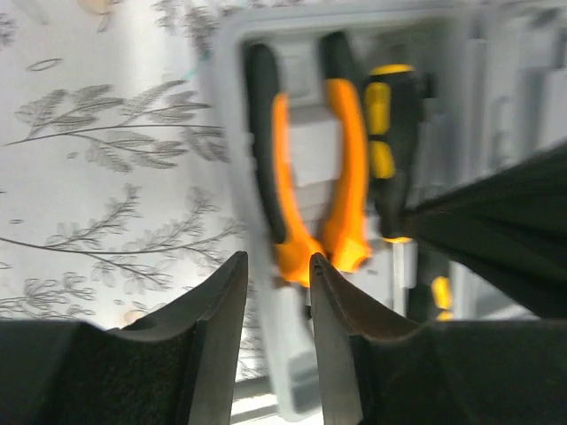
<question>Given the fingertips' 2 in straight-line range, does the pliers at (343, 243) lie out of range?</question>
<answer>No.</answer>
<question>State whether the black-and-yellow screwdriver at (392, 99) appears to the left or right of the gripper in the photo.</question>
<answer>right</answer>
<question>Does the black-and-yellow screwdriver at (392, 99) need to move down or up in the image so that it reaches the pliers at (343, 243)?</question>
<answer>down</answer>
